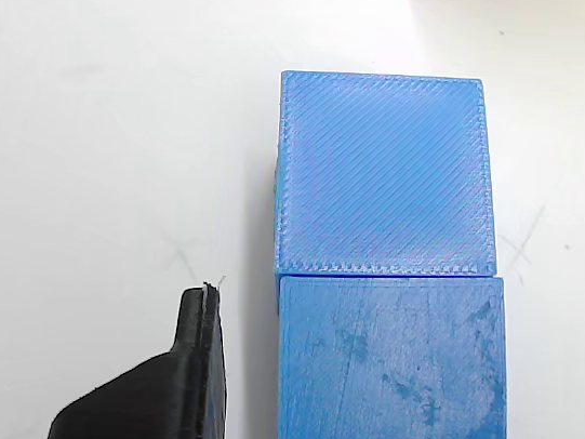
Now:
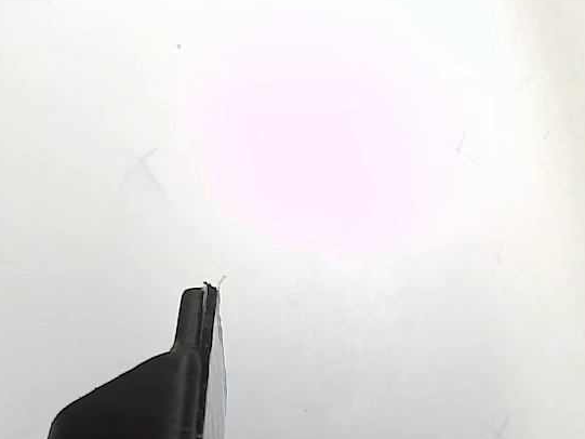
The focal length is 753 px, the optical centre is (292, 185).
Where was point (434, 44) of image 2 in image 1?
out of view
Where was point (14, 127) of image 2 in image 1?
out of view
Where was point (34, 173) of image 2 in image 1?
out of view
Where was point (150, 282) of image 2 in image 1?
out of view
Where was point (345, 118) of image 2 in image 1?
out of view
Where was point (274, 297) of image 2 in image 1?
out of view
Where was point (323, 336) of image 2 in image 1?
out of view
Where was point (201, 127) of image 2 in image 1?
out of view
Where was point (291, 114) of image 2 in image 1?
out of view
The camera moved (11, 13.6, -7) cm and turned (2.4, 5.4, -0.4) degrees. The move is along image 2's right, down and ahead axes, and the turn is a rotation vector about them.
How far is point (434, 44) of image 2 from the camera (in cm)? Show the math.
Match in image 1: out of view, so can't triangulate
Estimated depth ~ 28.8 cm
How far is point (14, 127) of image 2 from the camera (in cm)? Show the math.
Match in image 1: out of view, so can't triangulate
Estimated depth ~ 25.0 cm
